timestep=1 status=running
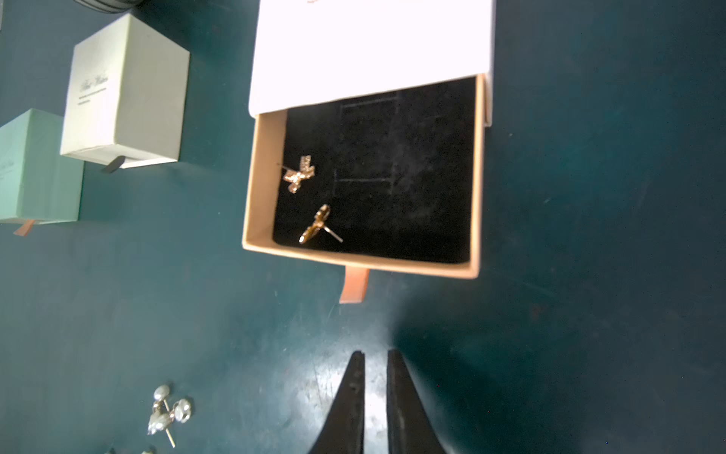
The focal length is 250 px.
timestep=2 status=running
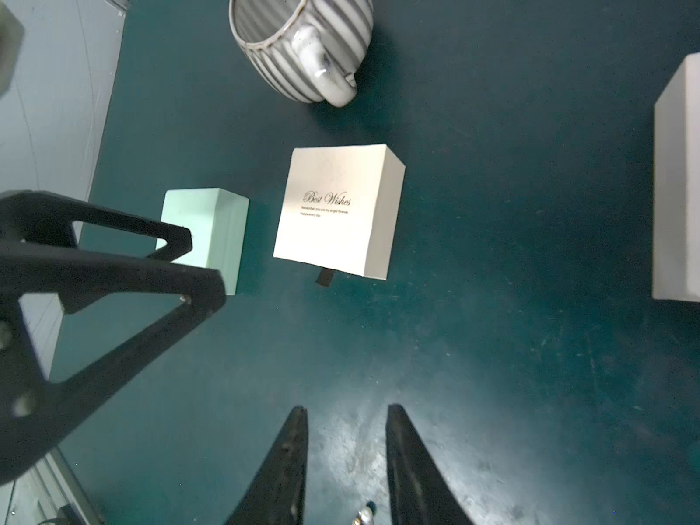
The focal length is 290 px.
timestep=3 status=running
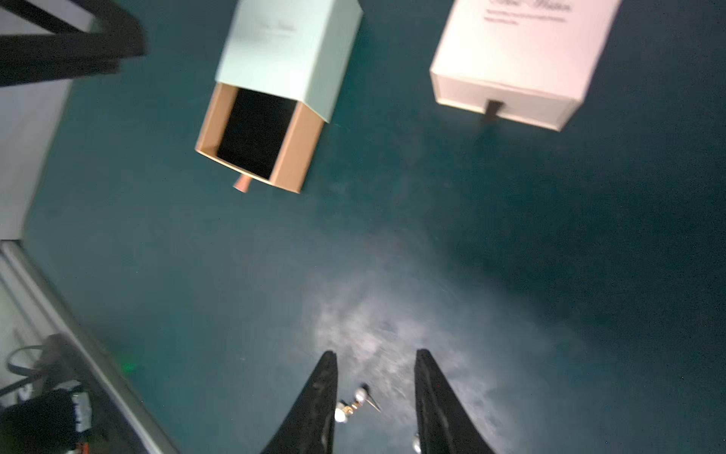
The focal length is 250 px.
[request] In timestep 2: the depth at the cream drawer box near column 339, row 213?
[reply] Looks like 19.6 cm.
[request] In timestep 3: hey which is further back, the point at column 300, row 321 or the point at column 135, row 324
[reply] The point at column 135, row 324, I'd say.
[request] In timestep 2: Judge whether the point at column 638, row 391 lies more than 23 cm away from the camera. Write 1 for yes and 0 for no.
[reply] 0
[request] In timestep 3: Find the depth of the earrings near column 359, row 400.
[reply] It's 18.8 cm away.
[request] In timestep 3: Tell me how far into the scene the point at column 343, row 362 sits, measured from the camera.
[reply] I'd estimate 19.6 cm.
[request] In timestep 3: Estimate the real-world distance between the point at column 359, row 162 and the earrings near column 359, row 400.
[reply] Just about 16.9 cm.
